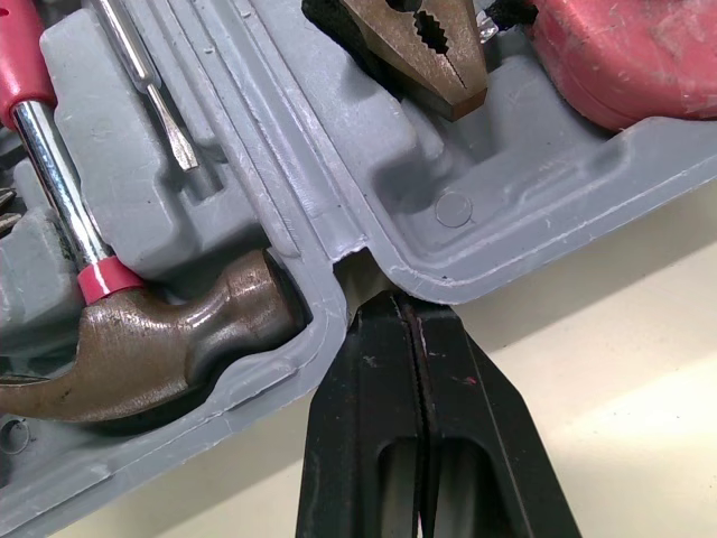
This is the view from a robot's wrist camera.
Measured from the camera, the point at [668, 279] is 9 centimeters away.
From the viewpoint of this photo, the point at [70, 324] is 10 centimeters away.
From the look of it, the point at [27, 485] is 9 centimeters from the camera.
Taking depth into account, the point at [83, 402] and the point at [80, 300] are 2 centimeters apart.
In the depth comparison of the point at [487, 371] and the point at [80, 300], the closer one is the point at [487, 371].
From where the picture was taken, the point at [83, 402] is about 9 centimeters away.
